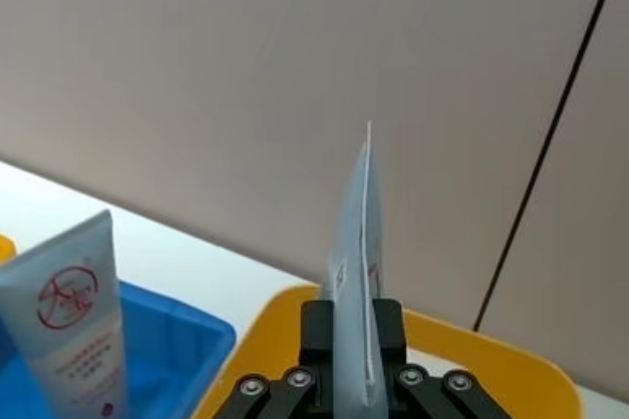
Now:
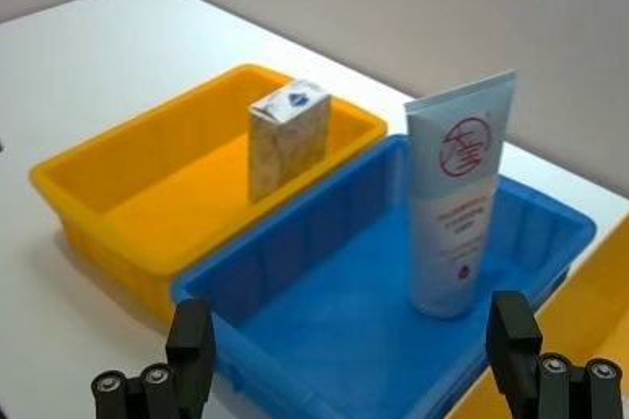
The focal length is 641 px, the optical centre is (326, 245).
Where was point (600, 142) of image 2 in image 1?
[244, 225]
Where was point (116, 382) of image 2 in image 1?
on the gripper
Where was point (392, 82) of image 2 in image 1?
[36, 169]
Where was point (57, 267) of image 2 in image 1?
out of view
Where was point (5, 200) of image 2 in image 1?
out of view
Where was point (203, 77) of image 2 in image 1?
out of view
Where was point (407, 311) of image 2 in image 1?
out of view
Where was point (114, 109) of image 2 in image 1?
out of view
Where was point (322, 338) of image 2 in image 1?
out of view
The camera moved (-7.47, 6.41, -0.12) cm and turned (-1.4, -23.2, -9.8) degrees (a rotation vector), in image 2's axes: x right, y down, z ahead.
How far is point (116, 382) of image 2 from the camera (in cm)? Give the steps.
Match in image 1: it moves with the camera, so can't triangulate
Depth by eye ≈ 14.9 cm
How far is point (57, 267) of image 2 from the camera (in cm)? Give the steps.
Match in image 1: out of view, so can't triangulate
Depth by eye ≈ 53.4 cm
